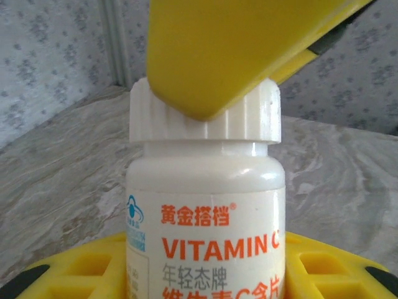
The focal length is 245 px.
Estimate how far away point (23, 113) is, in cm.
46.5
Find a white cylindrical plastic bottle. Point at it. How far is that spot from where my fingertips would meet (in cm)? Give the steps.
Where the fingertips would meet: at (205, 241), depth ≈ 9.3 cm
White cylindrical plastic bottle: at (205, 212), depth ≈ 5.0 cm
Ahead = object depth - fingertip depth = 5.0 - 9.3 = -4.3 cm
Right of the fingertips ≈ -0.1 cm
Down from the fingertips ≈ -2.2 cm
Straight-line distance = √(ahead² + right² + down²) = √((-4.3)² + (-0.1)² + (-2.2)²) = 4.8 cm
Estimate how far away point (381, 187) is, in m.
0.385
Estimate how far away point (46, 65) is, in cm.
49.3
